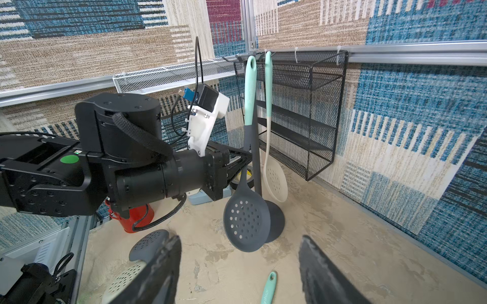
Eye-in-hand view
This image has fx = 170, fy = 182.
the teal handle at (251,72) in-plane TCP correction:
Right by 1.4 cm; up by 7.0 cm.
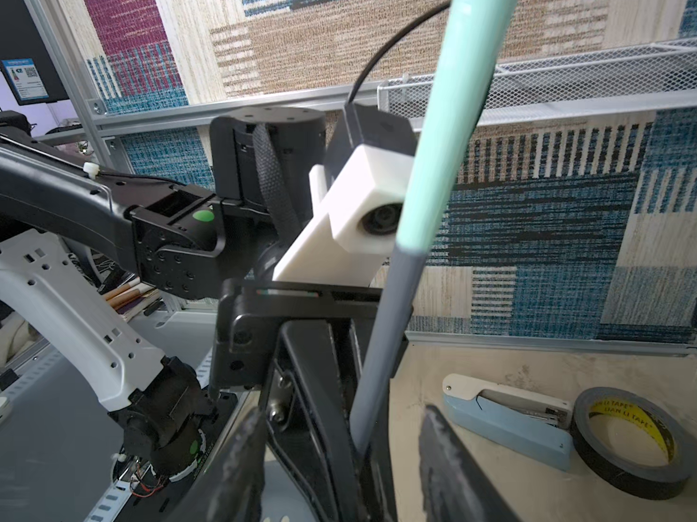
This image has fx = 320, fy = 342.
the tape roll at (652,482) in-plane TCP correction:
Right by 31.2 cm; down by 25.8 cm.
